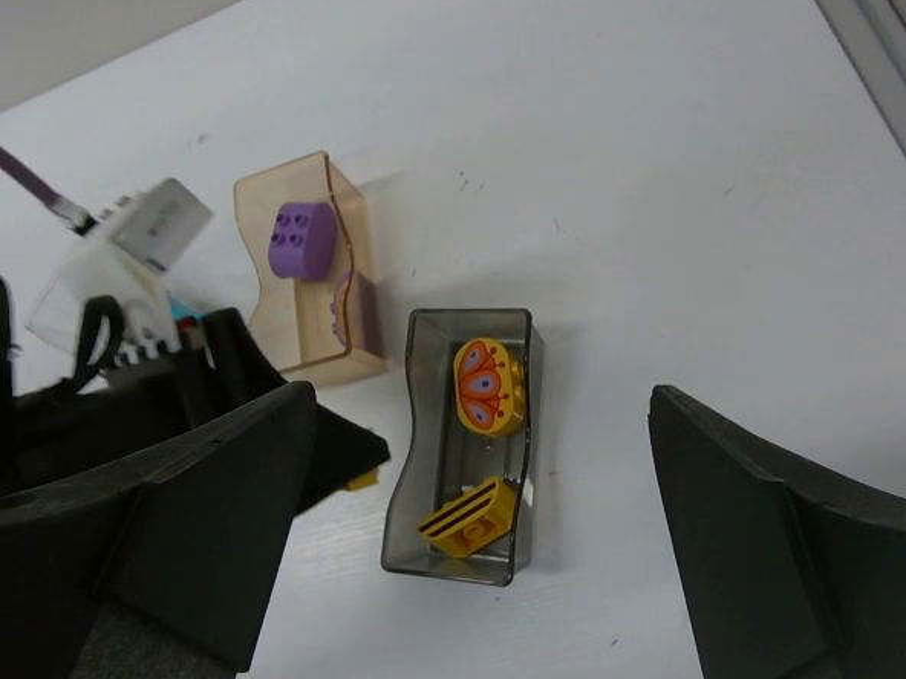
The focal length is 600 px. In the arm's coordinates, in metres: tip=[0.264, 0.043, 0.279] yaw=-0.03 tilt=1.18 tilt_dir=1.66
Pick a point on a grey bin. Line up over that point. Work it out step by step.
Grey bin: at (410, 471)
Going straight down, the gripper lands at: (612, 464)
Offset right in the picture ≈ -0.121 m
Offset up in the picture ≈ -0.006 m
Picture right, in the arm's axes = (cos(yaw), sin(yaw)) = (cos(-0.03), sin(-0.03)) = (1.000, -0.030)
Picture up, in the arm's axes = (-sin(yaw), cos(yaw)) = (0.030, 1.000)
Move = offset right * picture right + offset up * picture up = -0.121 * (1.000, -0.030) + (-0.006) * (0.030, 1.000) = (-0.121, -0.002) m
Goal = tip + move = (0.264, 0.043) + (-0.121, -0.002) = (0.143, 0.041) m
Length of the move = sqrt((-0.121)^2 + (-0.002)^2) = 0.121 m
Already lined up (within 0.02 m)? 0.121 >= 0.02, so no
